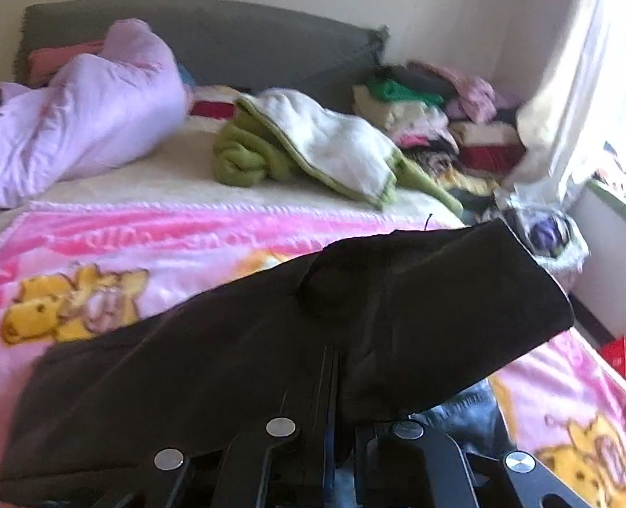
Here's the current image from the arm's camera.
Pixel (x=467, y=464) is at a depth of 0.06 meters.
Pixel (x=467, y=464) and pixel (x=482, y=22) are 2.79 meters apart.
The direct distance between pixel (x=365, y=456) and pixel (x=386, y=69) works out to 1.86 meters.
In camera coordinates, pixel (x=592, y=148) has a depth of 1.42 meters.
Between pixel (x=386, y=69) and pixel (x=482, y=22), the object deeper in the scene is pixel (x=482, y=22).
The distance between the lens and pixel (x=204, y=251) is 0.53 meters.
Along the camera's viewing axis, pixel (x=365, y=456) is 0.07 meters out.
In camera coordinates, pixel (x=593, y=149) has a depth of 1.42 meters.
